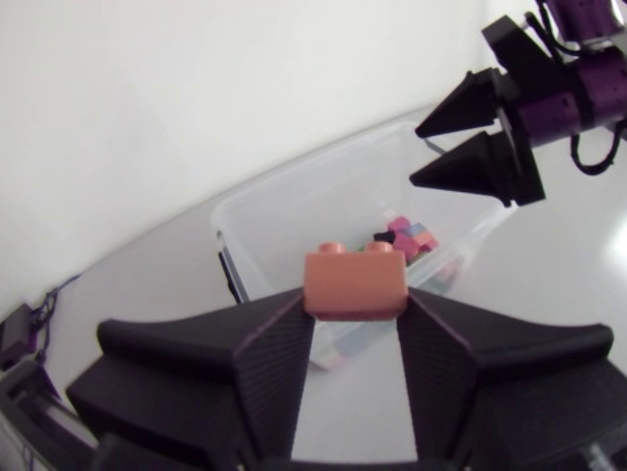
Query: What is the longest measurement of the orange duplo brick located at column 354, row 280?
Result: Somewhere around 1.3 in.
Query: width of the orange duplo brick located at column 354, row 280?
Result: About 0.9 in, judging by the image.
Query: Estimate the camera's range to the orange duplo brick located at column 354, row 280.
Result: 3.6 in from the camera.
